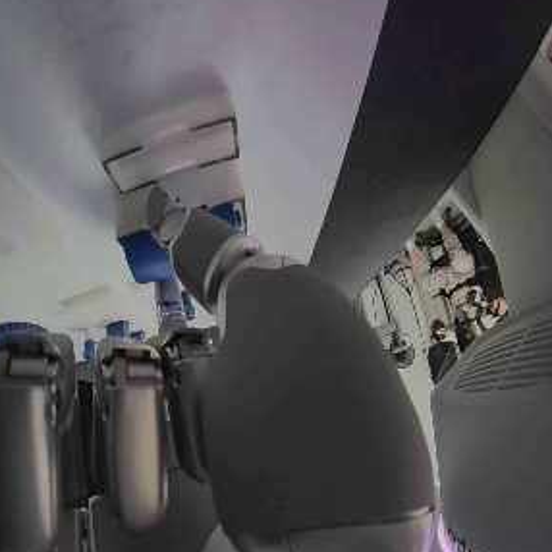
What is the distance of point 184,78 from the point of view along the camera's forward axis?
85 millimetres

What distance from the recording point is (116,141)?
87mm

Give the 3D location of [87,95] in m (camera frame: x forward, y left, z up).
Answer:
(0.072, 0.066, 0.057)

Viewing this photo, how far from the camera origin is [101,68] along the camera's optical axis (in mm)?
68

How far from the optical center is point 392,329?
1444 mm

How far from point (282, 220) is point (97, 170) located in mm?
125

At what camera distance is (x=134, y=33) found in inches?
2.55

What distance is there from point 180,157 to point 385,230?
223mm

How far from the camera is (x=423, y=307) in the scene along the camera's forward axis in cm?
262.2

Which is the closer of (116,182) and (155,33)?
(155,33)

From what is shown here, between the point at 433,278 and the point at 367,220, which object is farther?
the point at 433,278

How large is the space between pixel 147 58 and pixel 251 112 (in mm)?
49

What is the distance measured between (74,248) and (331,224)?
19.5 centimetres

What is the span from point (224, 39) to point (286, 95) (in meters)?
0.036

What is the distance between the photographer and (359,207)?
21.3 centimetres

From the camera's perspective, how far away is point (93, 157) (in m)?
0.093

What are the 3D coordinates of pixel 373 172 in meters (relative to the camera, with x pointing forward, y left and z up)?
(0.179, -0.071, 0.059)

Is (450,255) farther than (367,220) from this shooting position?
Yes

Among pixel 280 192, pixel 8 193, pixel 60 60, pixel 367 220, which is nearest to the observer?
pixel 60 60

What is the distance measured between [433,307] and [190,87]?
300.2 cm

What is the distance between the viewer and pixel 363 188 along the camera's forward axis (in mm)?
192

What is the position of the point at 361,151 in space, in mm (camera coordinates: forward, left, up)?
(157, -55, 62)

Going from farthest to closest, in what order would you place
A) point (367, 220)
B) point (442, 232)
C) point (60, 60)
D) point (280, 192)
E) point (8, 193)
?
point (442, 232)
point (367, 220)
point (280, 192)
point (8, 193)
point (60, 60)
